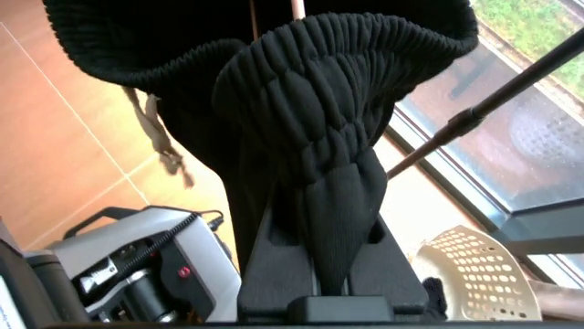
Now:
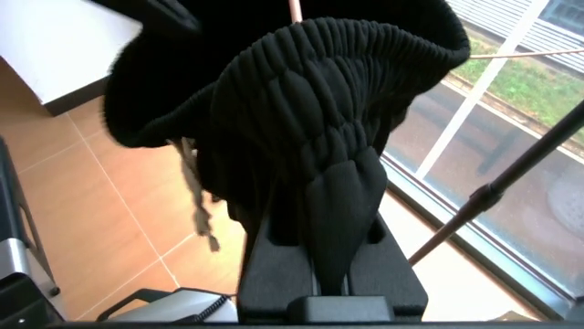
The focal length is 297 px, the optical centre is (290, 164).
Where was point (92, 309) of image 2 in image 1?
[55, 228]
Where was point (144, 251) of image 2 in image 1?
[107, 169]
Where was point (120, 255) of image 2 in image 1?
[82, 173]
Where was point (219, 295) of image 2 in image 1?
[189, 212]
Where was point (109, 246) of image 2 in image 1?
[68, 164]
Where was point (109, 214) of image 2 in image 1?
[62, 130]
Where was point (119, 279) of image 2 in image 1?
[84, 197]
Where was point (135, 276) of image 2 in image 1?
[100, 194]
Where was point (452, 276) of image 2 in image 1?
[411, 194]
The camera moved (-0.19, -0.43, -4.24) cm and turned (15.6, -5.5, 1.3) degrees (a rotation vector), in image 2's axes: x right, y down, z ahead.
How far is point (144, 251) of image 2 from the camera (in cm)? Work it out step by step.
Same point in image 1: (107, 169)
Lens distortion: small
Corrected for the turn = (107, 169) rotated by (-15.6, 5.5, -1.3) degrees = (139, 254)
Disparity in x = 139 − 144 = -5 px, too small to triangulate
Depth by eye ≈ 127.7 cm
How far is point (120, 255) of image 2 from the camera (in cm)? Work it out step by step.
Same point in image 1: (82, 173)
Lens distortion: small
Corrected for the turn = (82, 173) rotated by (-15.6, 5.5, -1.3) degrees = (115, 258)
Disparity in x = 115 − 120 = -5 px, too small to triangulate
Depth by eye ≈ 126.1 cm
